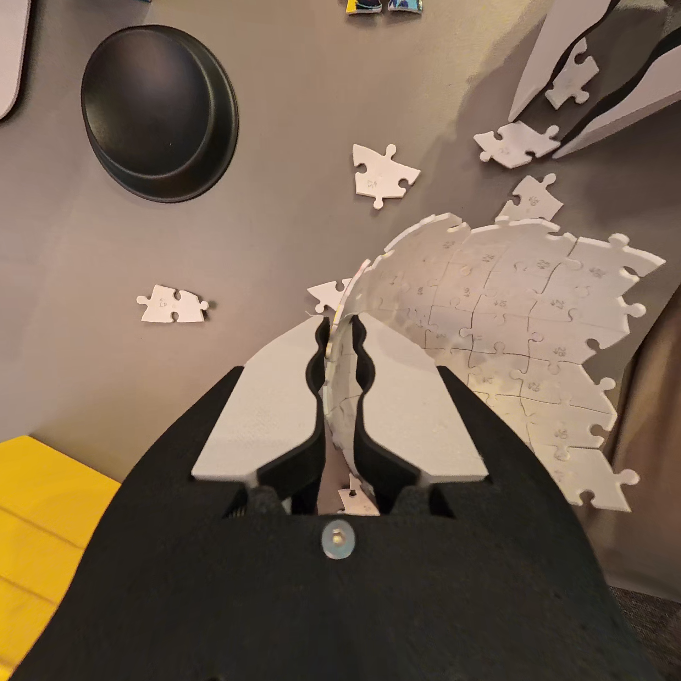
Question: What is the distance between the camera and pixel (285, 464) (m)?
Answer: 0.066 m.

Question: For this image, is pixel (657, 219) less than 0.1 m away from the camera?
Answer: No.

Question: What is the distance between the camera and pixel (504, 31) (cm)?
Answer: Around 15.2 cm.

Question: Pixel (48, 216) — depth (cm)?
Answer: Pixel (48, 216) sits about 18.0 cm away.

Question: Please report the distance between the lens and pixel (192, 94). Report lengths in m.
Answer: Pixel (192, 94) sits about 0.153 m away.

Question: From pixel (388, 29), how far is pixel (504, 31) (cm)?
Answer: About 6.1 cm, straight-line.

